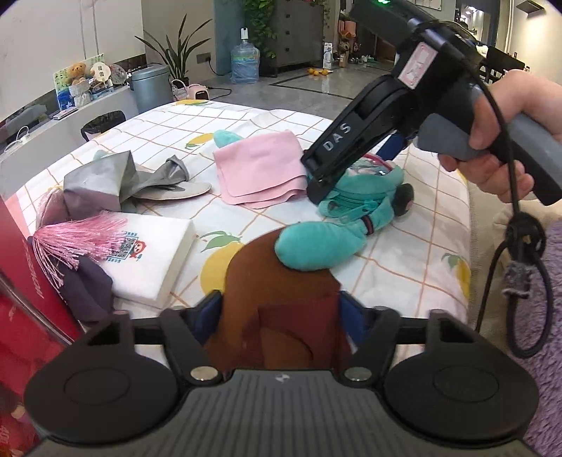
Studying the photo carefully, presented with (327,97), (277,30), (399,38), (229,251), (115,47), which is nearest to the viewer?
(399,38)

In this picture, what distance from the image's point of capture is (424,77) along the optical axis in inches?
4.53

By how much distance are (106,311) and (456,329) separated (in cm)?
18.1

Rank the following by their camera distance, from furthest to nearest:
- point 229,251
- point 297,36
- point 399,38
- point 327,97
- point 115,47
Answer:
1. point 297,36
2. point 327,97
3. point 115,47
4. point 229,251
5. point 399,38

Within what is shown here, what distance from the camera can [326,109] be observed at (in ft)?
5.37

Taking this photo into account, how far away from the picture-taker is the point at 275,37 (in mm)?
2157

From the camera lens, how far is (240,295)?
0.459 ft

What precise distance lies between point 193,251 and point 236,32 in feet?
9.01

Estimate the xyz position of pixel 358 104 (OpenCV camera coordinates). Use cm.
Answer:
(4.5, -7.7, 13.7)

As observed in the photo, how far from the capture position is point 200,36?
1741mm

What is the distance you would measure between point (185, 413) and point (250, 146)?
0.24m

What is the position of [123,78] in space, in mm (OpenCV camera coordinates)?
(-1087, -1066, 1302)

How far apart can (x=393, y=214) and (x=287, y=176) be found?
3.97 inches

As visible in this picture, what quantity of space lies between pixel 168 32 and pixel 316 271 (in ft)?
7.46

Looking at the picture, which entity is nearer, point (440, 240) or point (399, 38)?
point (399, 38)

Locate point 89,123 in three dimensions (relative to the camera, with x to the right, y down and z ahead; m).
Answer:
(-1.003, -0.575, 0.995)

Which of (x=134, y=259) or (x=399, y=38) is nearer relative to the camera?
(x=399, y=38)

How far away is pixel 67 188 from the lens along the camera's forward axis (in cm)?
16.5

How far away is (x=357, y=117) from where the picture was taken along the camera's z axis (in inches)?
5.50

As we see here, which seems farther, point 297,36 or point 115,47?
point 297,36

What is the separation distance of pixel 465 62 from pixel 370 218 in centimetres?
13.5

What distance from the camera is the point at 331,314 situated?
135mm

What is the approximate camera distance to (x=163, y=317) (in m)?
0.09
